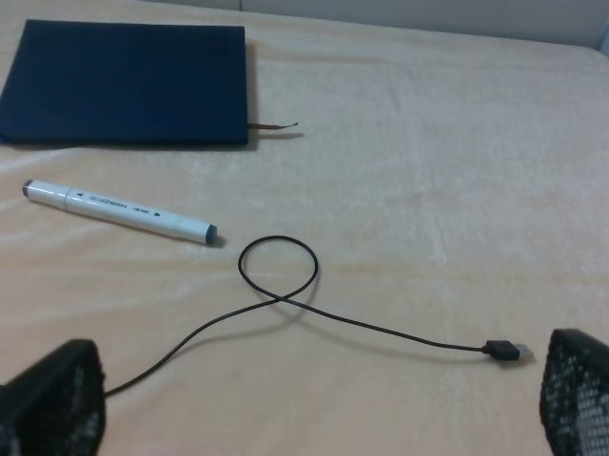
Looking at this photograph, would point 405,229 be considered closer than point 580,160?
Yes

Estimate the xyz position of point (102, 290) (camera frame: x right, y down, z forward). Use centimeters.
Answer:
(-14.2, 4.3, 40.6)

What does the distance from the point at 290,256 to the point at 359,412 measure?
0.418 ft

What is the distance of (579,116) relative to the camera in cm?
57.8

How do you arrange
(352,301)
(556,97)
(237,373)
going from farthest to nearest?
(556,97), (352,301), (237,373)

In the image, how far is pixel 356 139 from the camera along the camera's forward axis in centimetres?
53.0

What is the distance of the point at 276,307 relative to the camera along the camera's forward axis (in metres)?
0.409

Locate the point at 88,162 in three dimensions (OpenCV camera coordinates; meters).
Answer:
(-0.181, -0.054, 0.483)

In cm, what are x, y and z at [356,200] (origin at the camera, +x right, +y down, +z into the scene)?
(4.1, -2.3, 48.1)

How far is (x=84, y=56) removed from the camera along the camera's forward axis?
1.830ft

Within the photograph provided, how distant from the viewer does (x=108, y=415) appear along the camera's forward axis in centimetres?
34.9

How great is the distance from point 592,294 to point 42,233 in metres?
0.412

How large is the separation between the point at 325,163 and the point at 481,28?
29.1cm

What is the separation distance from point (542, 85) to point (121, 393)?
502 mm

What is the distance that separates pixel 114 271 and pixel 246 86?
0.225 m

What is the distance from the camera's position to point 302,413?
361 mm

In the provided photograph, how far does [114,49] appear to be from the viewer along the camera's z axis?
567 millimetres

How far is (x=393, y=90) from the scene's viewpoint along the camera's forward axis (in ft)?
1.907

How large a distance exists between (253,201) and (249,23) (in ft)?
0.864

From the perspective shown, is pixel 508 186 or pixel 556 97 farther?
pixel 556 97

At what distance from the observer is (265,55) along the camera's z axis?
1.972 ft

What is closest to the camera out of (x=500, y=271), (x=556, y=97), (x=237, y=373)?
(x=237, y=373)

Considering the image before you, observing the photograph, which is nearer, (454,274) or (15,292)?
(15,292)
